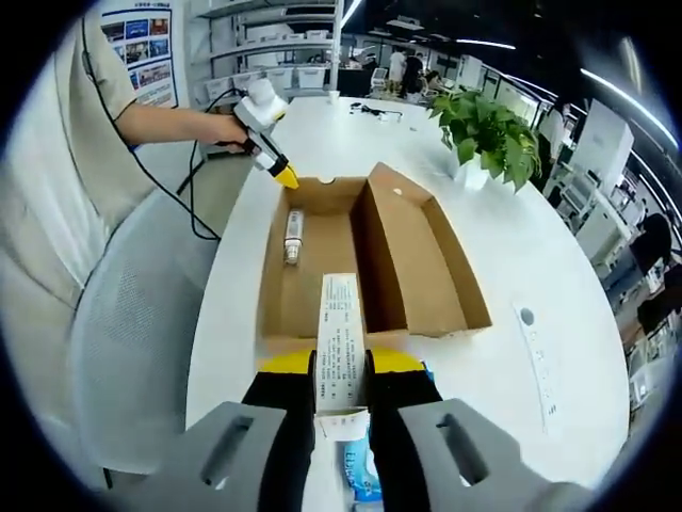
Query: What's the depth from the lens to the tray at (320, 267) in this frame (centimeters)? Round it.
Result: About 37 centimeters.
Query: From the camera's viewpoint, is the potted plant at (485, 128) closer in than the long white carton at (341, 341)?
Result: nope
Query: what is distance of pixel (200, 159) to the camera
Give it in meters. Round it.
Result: I'd say 2.06 meters.
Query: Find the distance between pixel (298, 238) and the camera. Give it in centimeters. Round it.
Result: Roughly 37 centimeters from the viewpoint.
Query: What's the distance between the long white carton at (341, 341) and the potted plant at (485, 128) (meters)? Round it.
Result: About 0.60 meters, straight-line.
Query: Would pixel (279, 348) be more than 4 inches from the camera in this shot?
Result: yep
